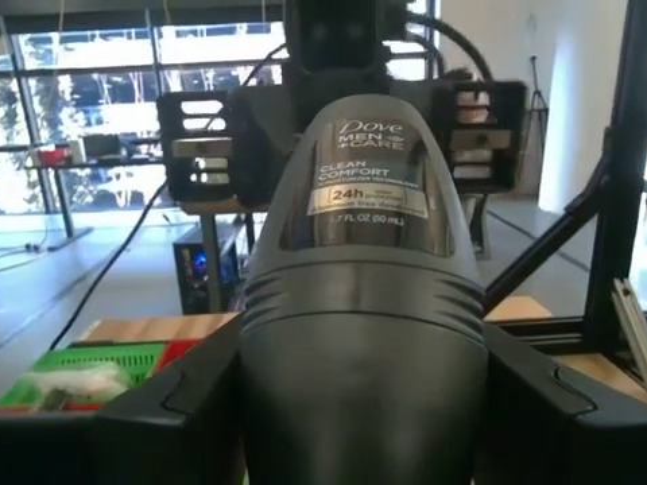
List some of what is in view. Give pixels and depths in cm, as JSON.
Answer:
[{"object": "dark grey deodorant stick", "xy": [368, 271], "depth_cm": 7.7}]

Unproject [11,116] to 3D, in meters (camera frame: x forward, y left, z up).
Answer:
(4.233, 3.084, 1.245)

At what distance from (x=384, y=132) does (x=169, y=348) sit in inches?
20.51

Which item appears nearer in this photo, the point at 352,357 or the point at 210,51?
the point at 352,357

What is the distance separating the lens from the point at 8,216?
446.5 centimetres

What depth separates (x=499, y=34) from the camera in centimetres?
378.3

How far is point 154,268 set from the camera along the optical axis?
340.1 cm

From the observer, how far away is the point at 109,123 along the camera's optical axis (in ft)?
13.87

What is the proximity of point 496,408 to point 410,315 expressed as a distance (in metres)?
0.03

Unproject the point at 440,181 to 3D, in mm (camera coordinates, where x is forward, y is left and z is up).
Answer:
(91, -24, 13)

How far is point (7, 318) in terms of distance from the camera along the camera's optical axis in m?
2.72

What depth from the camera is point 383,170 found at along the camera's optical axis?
0.09 metres

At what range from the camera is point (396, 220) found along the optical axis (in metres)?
0.08

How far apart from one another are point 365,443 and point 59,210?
5214mm

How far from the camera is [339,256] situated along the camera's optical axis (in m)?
0.08

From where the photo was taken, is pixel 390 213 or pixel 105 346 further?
pixel 105 346

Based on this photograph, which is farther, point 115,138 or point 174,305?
point 115,138

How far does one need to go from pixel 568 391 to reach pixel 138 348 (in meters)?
0.57
